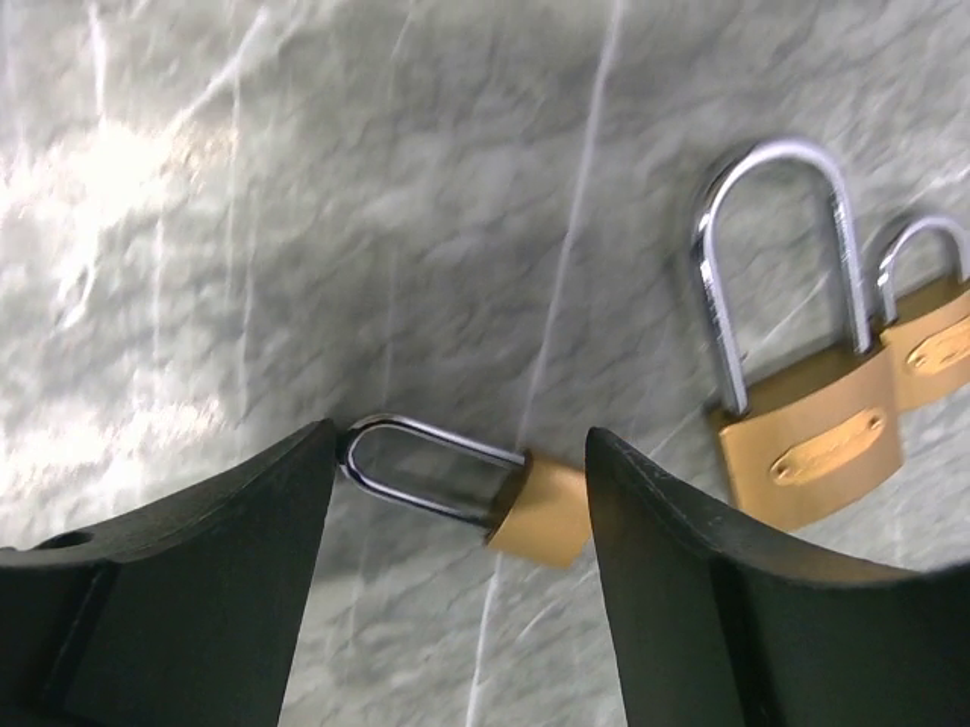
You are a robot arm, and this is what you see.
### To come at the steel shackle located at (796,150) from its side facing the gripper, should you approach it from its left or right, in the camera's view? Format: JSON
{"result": "left"}

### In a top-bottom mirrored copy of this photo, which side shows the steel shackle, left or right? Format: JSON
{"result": "right"}

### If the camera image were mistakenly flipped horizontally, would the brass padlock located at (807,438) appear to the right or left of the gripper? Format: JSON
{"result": "left"}

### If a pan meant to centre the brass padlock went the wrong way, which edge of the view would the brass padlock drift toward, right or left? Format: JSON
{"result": "right"}

